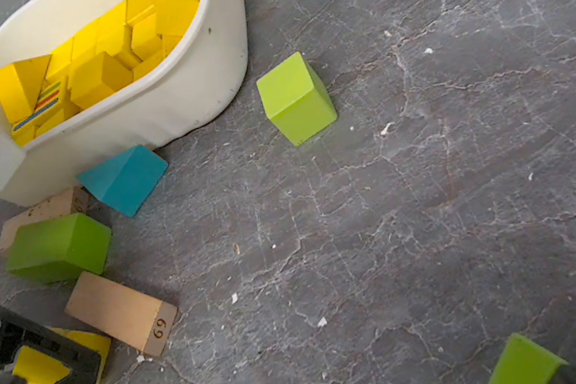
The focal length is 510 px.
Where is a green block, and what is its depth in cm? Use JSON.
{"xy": [294, 94], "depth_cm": 27.3}
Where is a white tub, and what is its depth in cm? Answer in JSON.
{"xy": [162, 107], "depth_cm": 30.9}
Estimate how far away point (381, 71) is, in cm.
29.0
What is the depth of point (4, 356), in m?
0.233
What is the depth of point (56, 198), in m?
0.370
